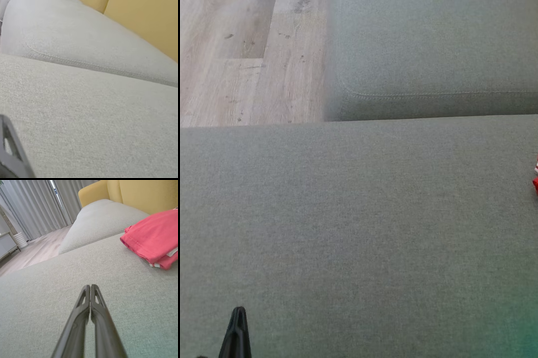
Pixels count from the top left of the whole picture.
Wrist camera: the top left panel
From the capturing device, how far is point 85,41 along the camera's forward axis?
2.614 ft

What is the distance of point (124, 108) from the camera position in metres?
0.392

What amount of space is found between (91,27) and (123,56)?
225 millimetres

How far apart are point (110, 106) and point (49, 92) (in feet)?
0.282

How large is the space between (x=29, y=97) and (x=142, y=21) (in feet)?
3.661

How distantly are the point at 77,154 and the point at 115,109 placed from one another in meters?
0.128

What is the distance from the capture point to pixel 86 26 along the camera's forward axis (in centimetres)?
95.5

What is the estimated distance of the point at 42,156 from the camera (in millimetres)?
241

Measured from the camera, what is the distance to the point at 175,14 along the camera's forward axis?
1.147 metres

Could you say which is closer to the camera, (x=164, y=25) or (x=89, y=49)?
(x=89, y=49)

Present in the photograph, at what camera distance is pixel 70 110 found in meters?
0.332

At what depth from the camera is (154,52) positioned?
0.963m

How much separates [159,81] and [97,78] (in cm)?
36.2

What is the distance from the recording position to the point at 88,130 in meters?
0.307

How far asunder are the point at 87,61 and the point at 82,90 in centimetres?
32.9

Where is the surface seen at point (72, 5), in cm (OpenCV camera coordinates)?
(-8.2, -41.8, 135.0)

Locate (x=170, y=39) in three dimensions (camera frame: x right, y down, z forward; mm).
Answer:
(289, -187, 1134)

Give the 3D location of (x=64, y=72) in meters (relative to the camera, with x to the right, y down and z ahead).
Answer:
(-0.041, -0.029, 0.459)

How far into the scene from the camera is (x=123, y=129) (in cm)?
33.8
